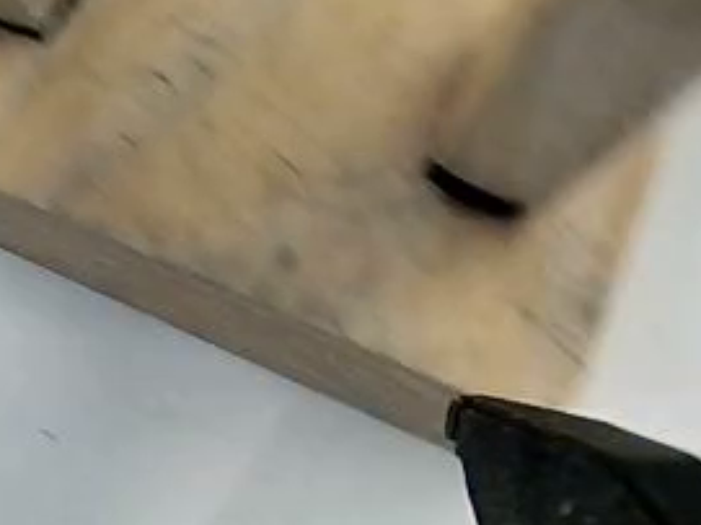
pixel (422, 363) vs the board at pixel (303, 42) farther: board at pixel (303, 42)
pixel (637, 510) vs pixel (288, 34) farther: pixel (288, 34)
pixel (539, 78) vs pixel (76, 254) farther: pixel (76, 254)
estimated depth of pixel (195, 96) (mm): 147
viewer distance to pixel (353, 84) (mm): 151
